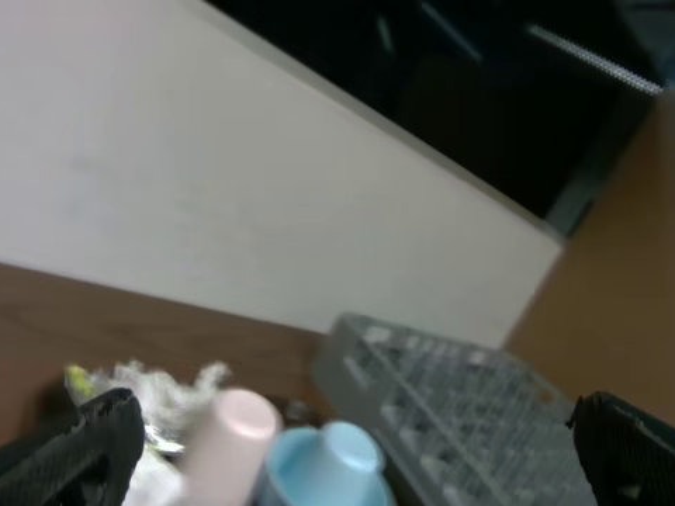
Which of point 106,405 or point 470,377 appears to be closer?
point 106,405

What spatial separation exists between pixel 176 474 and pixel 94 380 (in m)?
0.095

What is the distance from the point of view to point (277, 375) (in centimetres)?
61.6

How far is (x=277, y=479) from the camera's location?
0.393 meters

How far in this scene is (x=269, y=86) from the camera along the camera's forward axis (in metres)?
0.604

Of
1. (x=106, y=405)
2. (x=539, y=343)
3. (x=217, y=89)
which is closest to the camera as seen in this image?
(x=106, y=405)

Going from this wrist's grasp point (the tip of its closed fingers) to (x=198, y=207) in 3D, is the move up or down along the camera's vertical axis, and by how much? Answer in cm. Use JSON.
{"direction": "up", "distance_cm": 9.6}

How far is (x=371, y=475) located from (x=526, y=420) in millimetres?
513

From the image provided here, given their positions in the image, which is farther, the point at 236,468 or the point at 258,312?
the point at 258,312

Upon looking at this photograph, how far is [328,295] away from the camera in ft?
2.614

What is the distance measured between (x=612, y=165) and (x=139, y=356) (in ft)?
3.583

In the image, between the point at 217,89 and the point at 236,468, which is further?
the point at 217,89

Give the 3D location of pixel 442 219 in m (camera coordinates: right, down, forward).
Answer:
(0.197, -0.062, 0.850)

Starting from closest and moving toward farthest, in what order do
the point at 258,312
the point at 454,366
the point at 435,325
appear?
the point at 258,312
the point at 454,366
the point at 435,325

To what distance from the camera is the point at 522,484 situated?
59.0 centimetres

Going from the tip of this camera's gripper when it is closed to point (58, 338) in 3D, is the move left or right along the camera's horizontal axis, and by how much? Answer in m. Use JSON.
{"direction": "left", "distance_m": 0.287}

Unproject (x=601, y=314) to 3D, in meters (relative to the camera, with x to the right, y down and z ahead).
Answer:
(0.588, 0.136, 0.987)

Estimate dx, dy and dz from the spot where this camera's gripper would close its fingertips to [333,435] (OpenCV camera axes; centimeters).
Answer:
(-0.6, 12.1, 29.4)

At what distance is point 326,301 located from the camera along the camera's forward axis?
31.48 inches

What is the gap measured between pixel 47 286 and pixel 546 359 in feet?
3.238

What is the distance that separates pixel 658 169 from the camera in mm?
987

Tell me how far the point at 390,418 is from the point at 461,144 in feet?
1.775

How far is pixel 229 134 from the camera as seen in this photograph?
0.606 m

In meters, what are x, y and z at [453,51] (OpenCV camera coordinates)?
(0.199, -0.345, 0.771)

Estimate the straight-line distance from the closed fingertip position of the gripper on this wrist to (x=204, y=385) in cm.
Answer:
36.4

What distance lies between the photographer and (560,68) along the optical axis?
90.9 centimetres

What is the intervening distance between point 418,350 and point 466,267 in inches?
9.92
